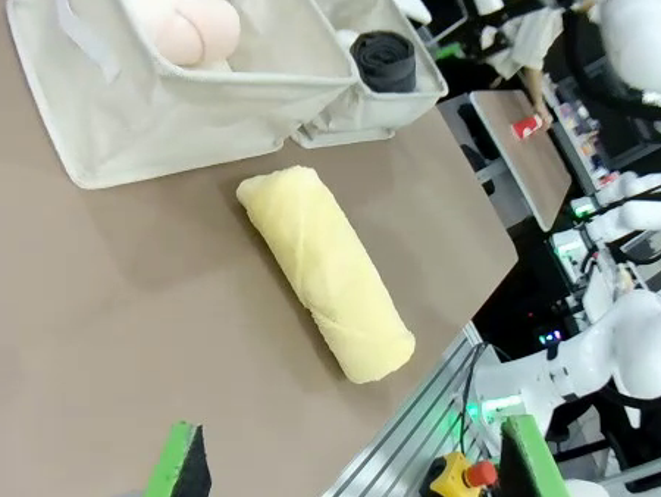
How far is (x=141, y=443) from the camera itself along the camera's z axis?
33.4 cm

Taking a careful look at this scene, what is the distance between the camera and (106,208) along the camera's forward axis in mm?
401

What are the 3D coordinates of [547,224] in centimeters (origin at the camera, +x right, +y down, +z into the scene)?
(79.7, -9.7, 185.8)

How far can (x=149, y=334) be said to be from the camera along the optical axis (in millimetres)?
381

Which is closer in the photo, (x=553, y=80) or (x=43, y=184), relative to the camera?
(x=43, y=184)

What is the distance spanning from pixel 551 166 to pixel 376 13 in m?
1.792

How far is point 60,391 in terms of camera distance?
0.309 metres

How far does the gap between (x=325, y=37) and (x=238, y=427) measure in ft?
1.317

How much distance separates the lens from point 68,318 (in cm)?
33.6

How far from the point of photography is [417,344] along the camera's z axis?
0.647 metres

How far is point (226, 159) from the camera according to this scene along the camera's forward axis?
0.530m

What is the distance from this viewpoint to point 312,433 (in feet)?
1.494

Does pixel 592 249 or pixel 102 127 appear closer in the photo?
pixel 102 127

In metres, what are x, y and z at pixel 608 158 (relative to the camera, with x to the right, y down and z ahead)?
(2.166, -0.737, 3.751)

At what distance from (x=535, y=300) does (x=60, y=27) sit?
1898mm

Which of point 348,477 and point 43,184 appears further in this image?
point 348,477

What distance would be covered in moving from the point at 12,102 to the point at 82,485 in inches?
11.68

